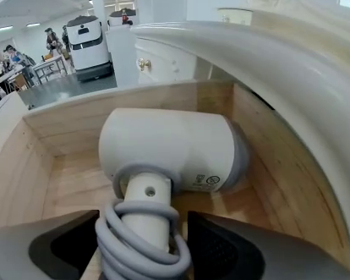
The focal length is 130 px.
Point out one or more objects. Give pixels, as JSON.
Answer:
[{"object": "open pale wooden drawer", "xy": [13, 173]}, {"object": "grey coiled cord", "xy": [141, 257]}]

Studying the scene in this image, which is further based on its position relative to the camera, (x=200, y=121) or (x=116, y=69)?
(x=116, y=69)

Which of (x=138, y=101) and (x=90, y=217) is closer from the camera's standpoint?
(x=90, y=217)

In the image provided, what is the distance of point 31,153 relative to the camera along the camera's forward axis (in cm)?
8.6

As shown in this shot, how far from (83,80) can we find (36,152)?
2391 millimetres

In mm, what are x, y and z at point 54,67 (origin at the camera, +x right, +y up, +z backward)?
(-2718, 1847, -1992)

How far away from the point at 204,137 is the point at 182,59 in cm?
13.5

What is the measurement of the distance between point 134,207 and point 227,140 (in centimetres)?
7.8

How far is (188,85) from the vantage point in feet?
0.45

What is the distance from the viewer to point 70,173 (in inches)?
4.72

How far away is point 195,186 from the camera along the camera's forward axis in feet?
0.37

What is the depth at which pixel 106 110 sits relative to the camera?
121 mm

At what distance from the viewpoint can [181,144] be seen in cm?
9.1

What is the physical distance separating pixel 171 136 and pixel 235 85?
0.358 feet

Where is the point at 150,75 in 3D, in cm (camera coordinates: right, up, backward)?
(-5.7, 16.3, -30.3)

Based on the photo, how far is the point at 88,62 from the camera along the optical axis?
1.61 meters

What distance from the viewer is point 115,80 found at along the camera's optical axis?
175.7cm

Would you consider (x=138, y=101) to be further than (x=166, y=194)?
Yes
